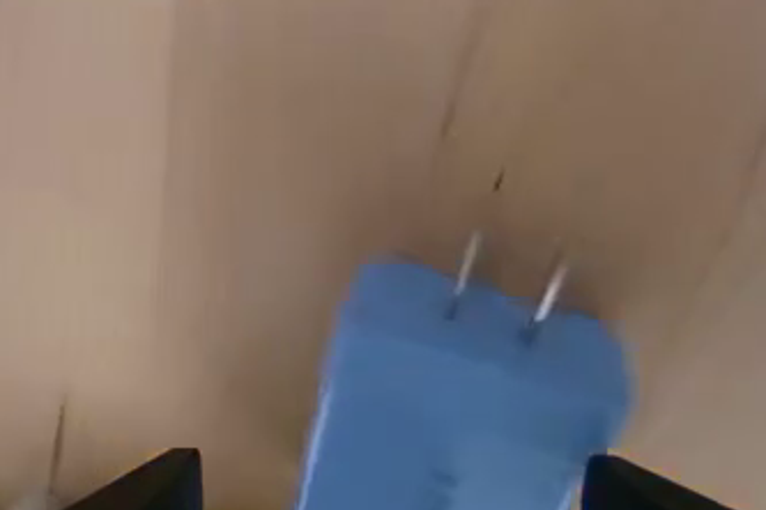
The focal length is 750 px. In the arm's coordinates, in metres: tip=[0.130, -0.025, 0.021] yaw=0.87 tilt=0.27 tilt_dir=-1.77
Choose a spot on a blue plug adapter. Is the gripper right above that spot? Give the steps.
Blue plug adapter: pixel (456, 444)
Where the gripper would land: (397, 452)
Gap right in the picture ≈ 0.009 m
Gap up in the picture ≈ 0.004 m
Picture right, in the arm's axes = (cos(yaw), sin(yaw)) = (cos(0.87), sin(0.87)) = (0.645, 0.764)
Picture up, in the arm's axes = (-sin(yaw), cos(yaw)) = (-0.764, 0.645)
Move = gap right · picture right + gap up · picture up = 0.009 · (0.645, 0.764) + 0.004 · (-0.764, 0.645) = (0.003, 0.009) m
Target = tip + move = (0.130, -0.025) + (0.003, 0.009) = (0.133, -0.016) m
Length of the move = √(0.003² + 0.009²) = 0.009 m
Lined up (within 0.02 m)? 0.009 < 0.02, so yes
